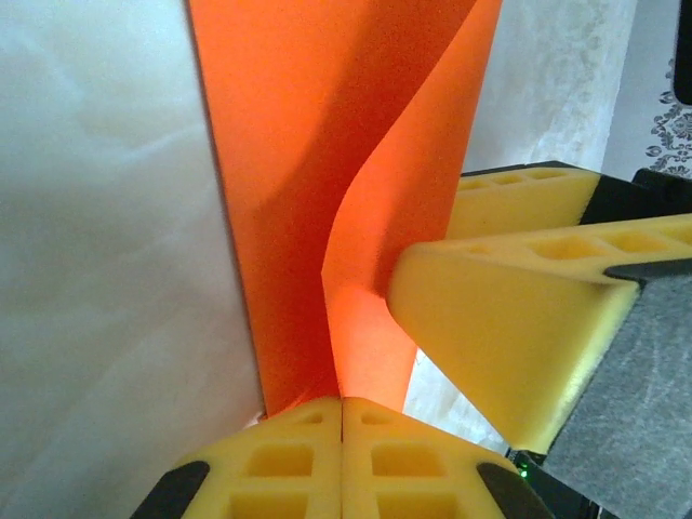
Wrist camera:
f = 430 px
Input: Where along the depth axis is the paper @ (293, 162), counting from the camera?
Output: About 8.1 cm
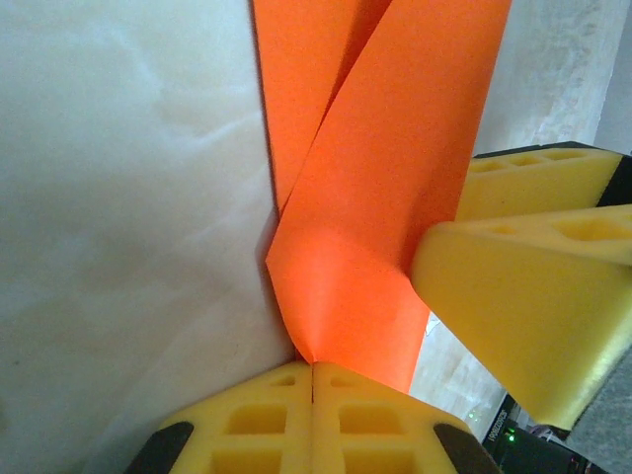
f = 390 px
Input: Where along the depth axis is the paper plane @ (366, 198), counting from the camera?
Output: About 8.1 cm
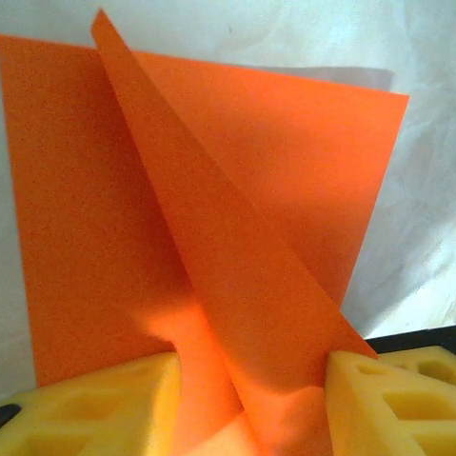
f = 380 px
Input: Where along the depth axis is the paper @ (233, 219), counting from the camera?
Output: About 6.6 cm
